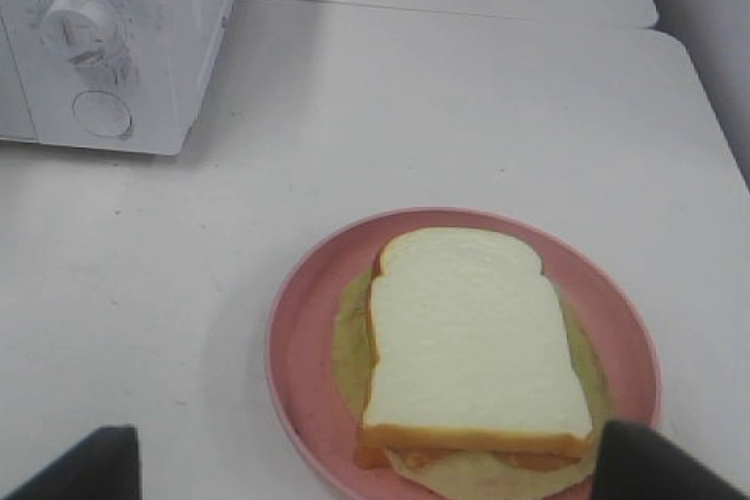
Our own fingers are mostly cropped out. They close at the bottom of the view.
(1) Tell me the distance from the viewpoint to the sandwich @ column 470, row 342. (Unit: cm) Number only.
Solution: 39.4
(2) fingertips to the pink plate @ column 304, row 378, forward component along the tool axis only? (Unit: cm) Number only.
Solution: 27.8
(3) To center the gripper on the sandwich @ column 470, row 342, go left or right?
Solution: right
(4) gripper to the pink plate @ column 304, row 378: go left or go right?
Solution: left
